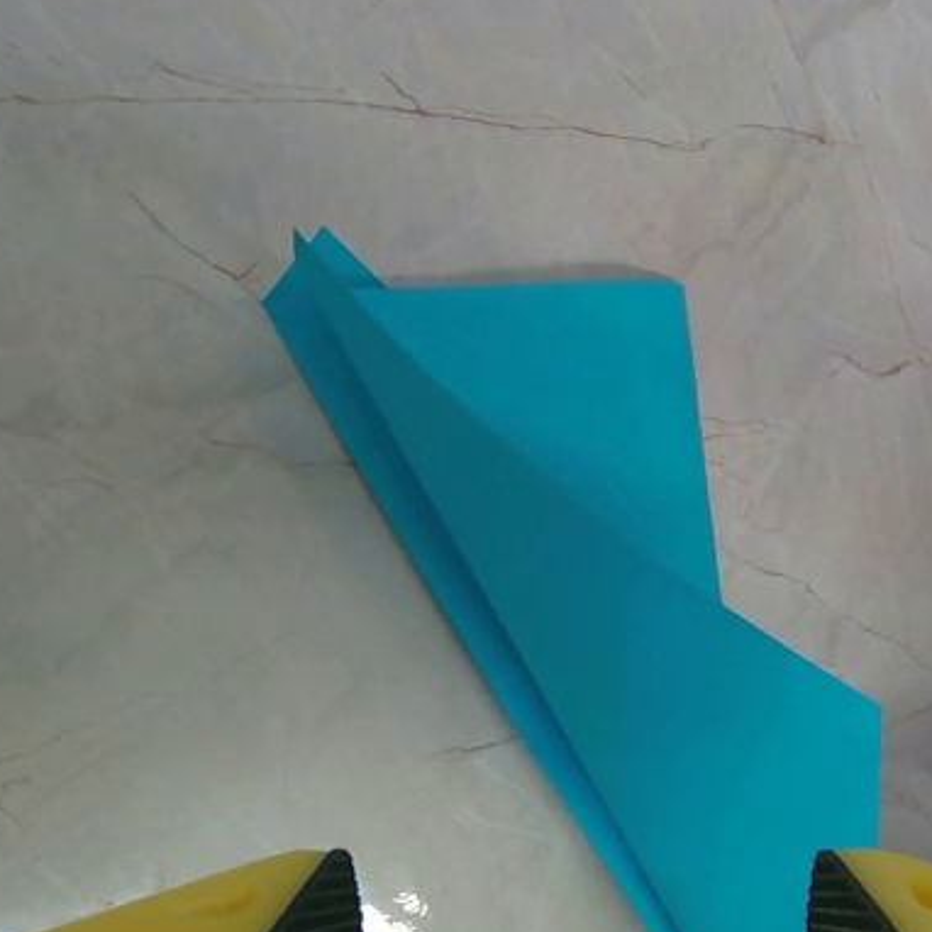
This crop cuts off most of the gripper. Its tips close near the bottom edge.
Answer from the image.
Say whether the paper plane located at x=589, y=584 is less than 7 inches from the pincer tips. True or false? True.
